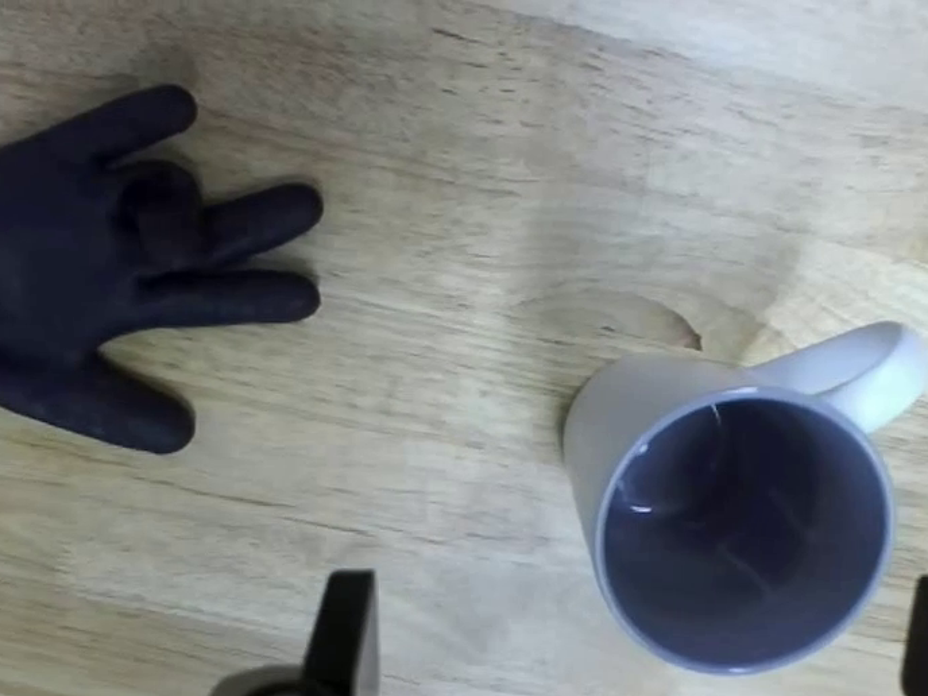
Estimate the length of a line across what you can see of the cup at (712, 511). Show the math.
Actual size ≈ 8.5 cm
Edges: (582, 528), (892, 488)
Size in the image = √((892 − 582)² + (528 − 488)²) = 313 px
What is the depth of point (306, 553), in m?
0.406
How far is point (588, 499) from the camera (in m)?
0.296
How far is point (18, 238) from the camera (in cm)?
35.3
